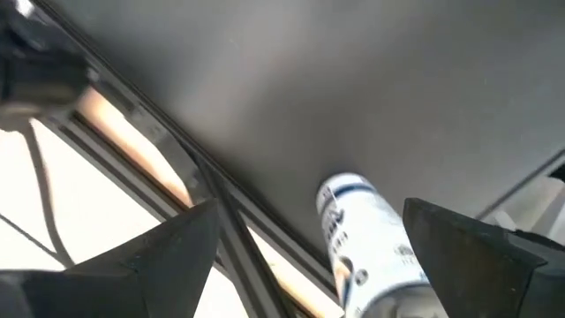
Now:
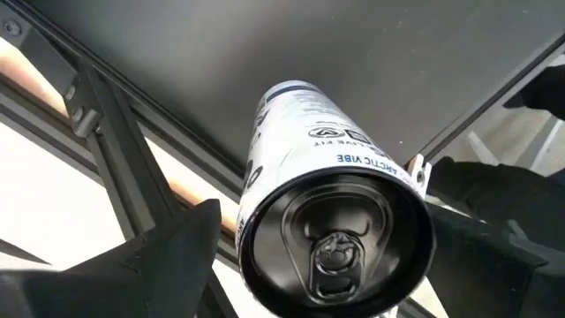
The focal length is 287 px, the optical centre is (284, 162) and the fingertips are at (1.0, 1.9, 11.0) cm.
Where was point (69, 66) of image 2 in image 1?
[191, 162]
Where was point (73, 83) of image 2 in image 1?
[195, 175]
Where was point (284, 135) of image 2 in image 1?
[376, 247]
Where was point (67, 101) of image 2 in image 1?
[190, 189]
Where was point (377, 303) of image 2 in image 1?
out of view
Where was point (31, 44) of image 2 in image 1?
[165, 143]
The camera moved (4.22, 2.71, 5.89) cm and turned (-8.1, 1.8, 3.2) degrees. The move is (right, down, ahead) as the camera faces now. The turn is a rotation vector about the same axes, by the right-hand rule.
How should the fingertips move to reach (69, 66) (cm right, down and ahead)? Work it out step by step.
Match in image 1: (191, 162)
Lens distortion: small
Corrected for the turn = (191, 162) rotated by (8.1, -1.8, -3.2) degrees = (179, 127)
Shift in x = 179 - 69 = 110 px
Pixels from centre = 179 - 284 = -105 px
Depth = (focal length * move right - pixels from centre * move ahead) / shift = (287 * 4.22 - (-105) * 5.89) / 110 = (1211.14 - (-618.45)) / 110 = 1829.59 / 110 = 16.6 cm
Right of the camera ≈ -12.7 cm
Down from the camera ≈ -5.6 cm
From the fingertips = (right, down, depth) - fingertips = (-12.7, -5.6, 16.6) - (1.0, 1.9, 11.0) = (-13.7, -7.5, 5.6) cm
Between the fingers? no
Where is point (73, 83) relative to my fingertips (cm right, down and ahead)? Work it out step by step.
Match in image 1: (195, 175)
Lens distortion: small
Corrected for the turn = (195, 175) rotated by (8.1, -1.8, -3.2) degrees = (185, 140)
Shift in x = 185 - 73 = 112 px
Pixels from centre = 185 - 284 = -99 px
Depth = (focal length * move right - pixels from centre * move ahead) / shift = (287 * 4.22 - (-99) * 5.89) / 112 = (1211.14 - (-583.11)) / 112 = 1794.25 / 112 = 16.0 cm
Right of the camera ≈ -12.0 cm
Down from the camera ≈ -4.4 cm
From the fingertips = (right, down, depth) - fingertips = (-12.0, -4.4, 16.0) - (1.0, 1.9, 11.0) = (-13.0, -6.3, 5.0) cm
Between the fingers? no
